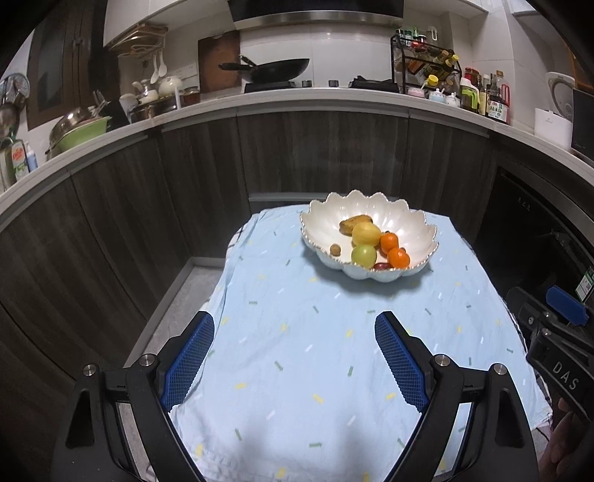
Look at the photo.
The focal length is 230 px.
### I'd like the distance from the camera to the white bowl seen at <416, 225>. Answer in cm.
about 45.4 cm

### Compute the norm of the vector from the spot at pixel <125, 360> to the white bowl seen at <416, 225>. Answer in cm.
about 103.0 cm

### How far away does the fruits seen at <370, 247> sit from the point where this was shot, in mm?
about 392 mm

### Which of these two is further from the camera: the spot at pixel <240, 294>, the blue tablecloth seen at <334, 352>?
the spot at pixel <240, 294>

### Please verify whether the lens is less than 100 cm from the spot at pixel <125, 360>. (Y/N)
Y

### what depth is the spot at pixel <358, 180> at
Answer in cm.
about 76.1 cm

